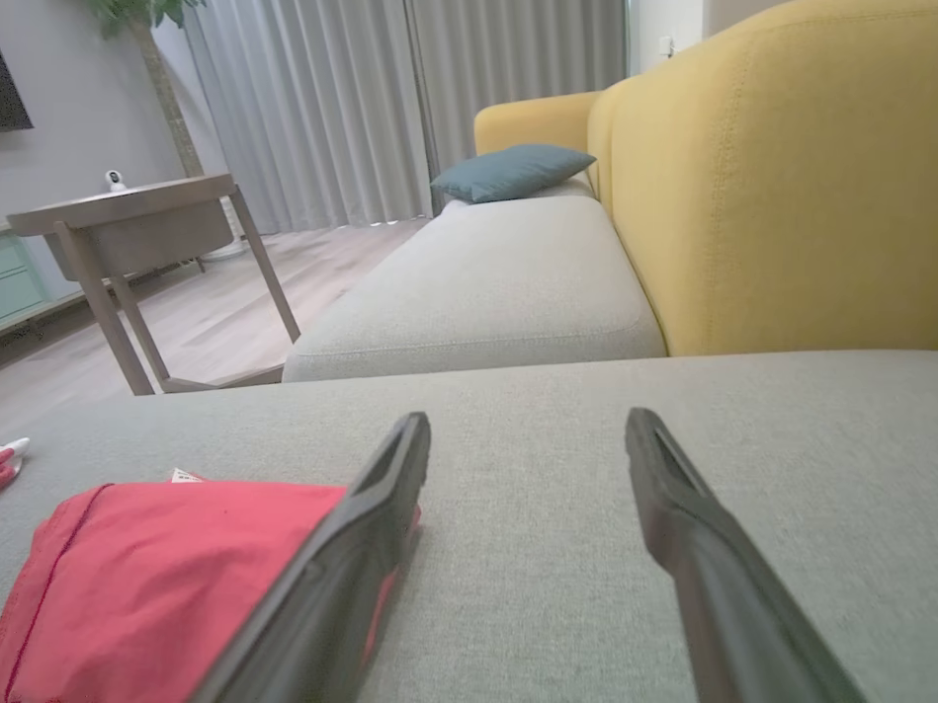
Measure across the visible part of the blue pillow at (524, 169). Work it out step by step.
True span ≈ 52.2 cm
Edge pixels: (445, 192), (584, 153)
Apparent span = sqrt((584 - 445)^2 + (192 - 153)^2) = 144 px
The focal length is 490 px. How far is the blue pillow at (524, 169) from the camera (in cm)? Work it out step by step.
Depth = focal length * true span / apparent span = 490 * 52.2 / 144 = 177.6 cm
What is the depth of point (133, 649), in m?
0.21
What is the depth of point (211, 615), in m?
0.22
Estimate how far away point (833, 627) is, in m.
0.22
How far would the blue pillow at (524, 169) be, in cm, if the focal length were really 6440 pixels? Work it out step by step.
Depth = focal length * true span / apparent span = 6440 * 52.2 / 144 = 2334.5 cm
